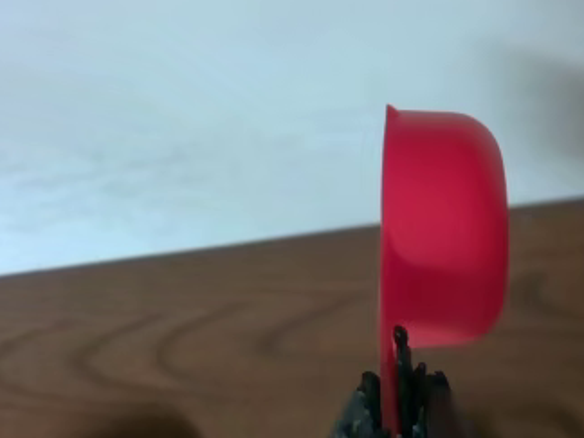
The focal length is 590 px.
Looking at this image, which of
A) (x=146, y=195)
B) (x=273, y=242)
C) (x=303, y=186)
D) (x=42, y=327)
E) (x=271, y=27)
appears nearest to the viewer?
(x=271, y=27)

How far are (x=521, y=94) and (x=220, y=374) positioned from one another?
13.58 inches

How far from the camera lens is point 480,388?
0.431 metres

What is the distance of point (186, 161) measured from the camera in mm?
474

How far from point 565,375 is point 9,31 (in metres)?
0.435

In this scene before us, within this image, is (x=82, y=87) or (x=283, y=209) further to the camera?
(x=283, y=209)

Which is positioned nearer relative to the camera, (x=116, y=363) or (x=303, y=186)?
(x=303, y=186)

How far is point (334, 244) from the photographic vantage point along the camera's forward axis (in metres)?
0.547

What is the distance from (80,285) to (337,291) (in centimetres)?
29.0

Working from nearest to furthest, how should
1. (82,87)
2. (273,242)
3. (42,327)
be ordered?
(82,87) < (273,242) < (42,327)

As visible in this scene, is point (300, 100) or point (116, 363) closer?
point (300, 100)

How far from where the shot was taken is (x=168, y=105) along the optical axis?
0.418 meters

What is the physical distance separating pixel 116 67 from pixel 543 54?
0.880ft

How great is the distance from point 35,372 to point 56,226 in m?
0.151

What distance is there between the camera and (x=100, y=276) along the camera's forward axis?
647 millimetres

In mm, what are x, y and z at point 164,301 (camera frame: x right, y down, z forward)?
(-121, 81, 596)

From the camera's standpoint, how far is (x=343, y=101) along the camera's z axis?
397 mm

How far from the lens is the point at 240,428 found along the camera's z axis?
0.497 m

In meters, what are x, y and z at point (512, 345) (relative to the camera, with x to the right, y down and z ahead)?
(0.173, 0.099, 0.437)

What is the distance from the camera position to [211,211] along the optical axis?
538 millimetres

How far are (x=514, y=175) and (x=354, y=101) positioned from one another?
0.153 m

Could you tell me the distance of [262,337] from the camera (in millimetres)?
531

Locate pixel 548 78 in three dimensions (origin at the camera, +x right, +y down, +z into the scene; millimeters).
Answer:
(166, -91, 358)
